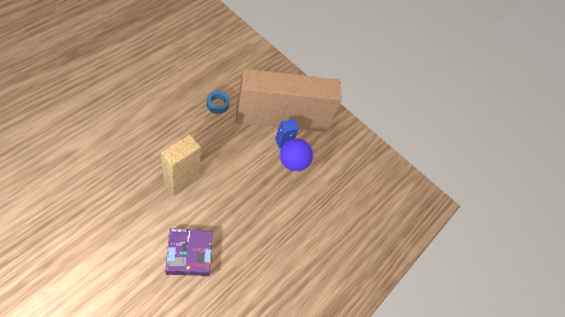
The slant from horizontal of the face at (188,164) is 90 degrees.
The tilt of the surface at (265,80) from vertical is 90 degrees.
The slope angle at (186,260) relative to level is 0 degrees.
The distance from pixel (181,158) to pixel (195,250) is 6 inches.
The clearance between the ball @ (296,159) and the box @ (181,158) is 6 inches.
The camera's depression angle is 59 degrees.
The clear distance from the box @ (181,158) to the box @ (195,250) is 3 inches.
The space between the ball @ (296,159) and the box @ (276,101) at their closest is 2 inches.
